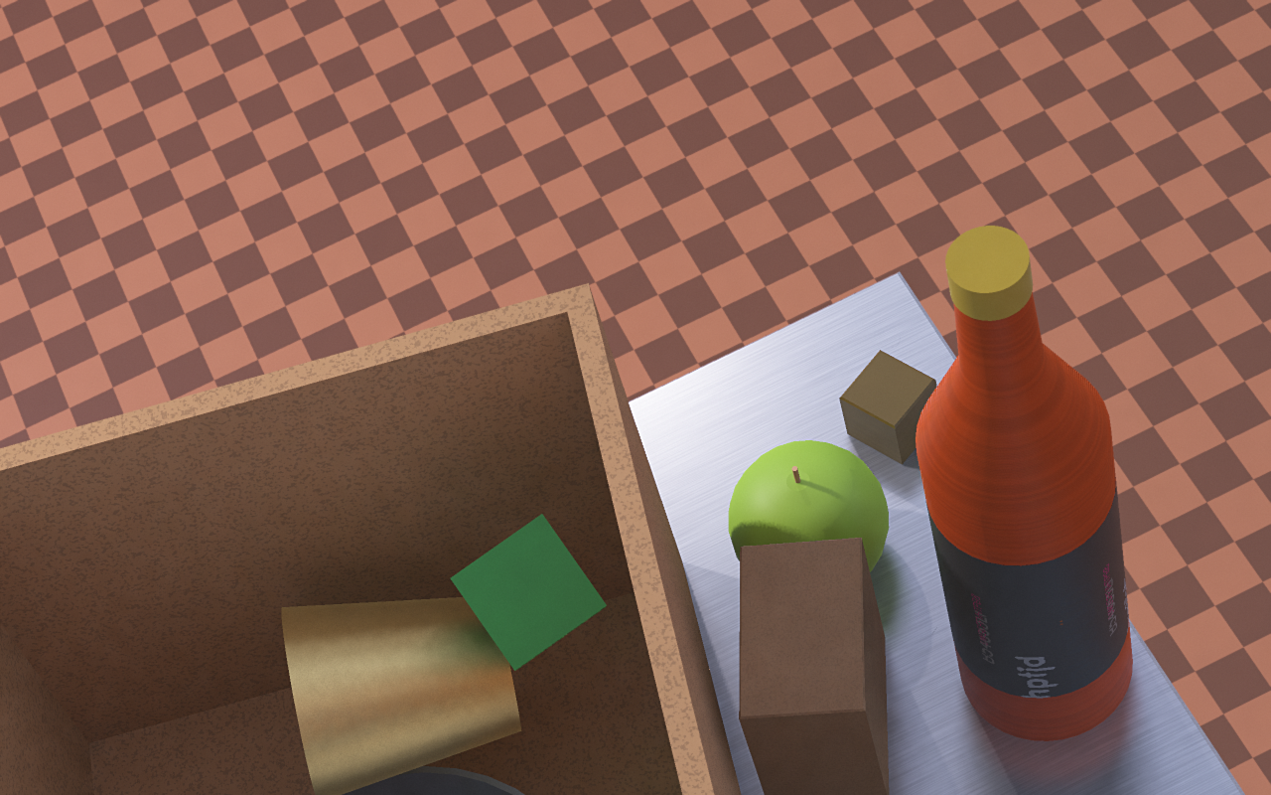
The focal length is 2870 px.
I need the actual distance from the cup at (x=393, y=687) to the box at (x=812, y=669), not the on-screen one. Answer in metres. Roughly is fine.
0.2
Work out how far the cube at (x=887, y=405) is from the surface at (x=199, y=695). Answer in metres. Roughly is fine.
0.3
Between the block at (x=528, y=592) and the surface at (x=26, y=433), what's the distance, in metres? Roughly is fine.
1.4
